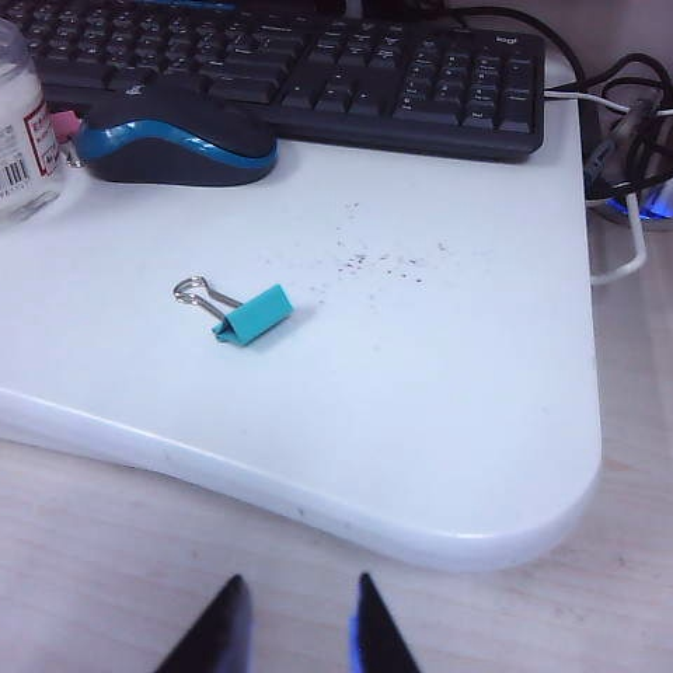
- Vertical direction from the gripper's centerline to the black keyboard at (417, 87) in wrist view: up
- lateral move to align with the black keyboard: right 1.2 in
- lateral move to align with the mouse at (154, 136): left 3.7 in
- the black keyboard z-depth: 14.6 in
